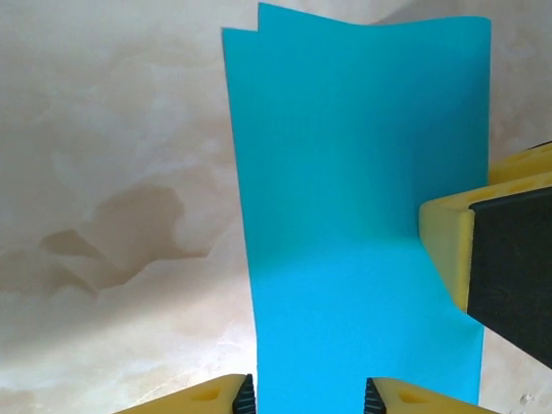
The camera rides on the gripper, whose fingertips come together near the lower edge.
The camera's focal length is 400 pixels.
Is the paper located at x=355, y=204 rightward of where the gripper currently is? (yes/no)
Yes
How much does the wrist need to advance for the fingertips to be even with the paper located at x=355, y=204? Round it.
8 centimeters
